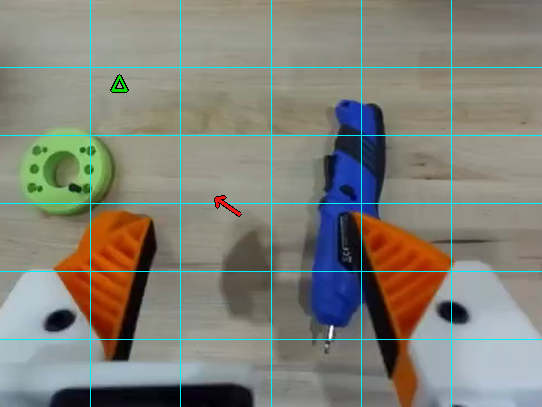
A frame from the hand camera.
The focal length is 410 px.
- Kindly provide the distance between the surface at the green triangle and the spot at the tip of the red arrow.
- 16.5 cm
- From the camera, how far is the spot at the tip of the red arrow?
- 40.9 cm
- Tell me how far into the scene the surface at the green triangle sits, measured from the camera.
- 43.0 cm
